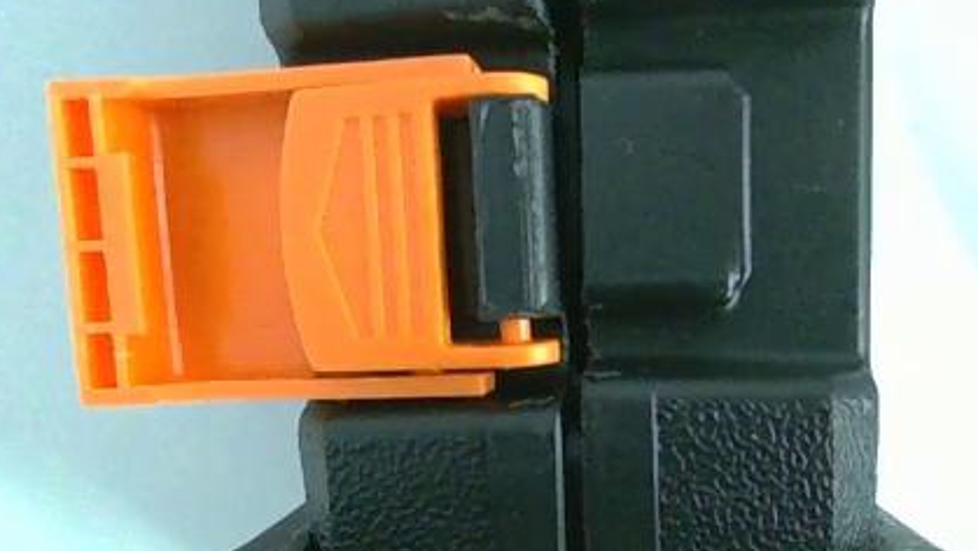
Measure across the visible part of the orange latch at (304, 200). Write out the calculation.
Physical size ≈ 3.7 cm
Endpoints: (296, 67), (318, 398)
Size in the image = √((318 − 296)² + (398 − 67)²) = 332 px
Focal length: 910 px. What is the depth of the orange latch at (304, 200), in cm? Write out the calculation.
Depth = focal length × physical size ÷ size in the image = 910 × 3.7 ÷ 332 = 10.1 cm
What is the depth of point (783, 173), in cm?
10.3
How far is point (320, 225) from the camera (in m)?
0.099
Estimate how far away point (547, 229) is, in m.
0.099
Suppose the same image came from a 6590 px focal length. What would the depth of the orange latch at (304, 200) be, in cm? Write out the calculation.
Depth = focal length × physical size ÷ size in the image = 6590 × 3.7 ÷ 332 = 73.4 cm
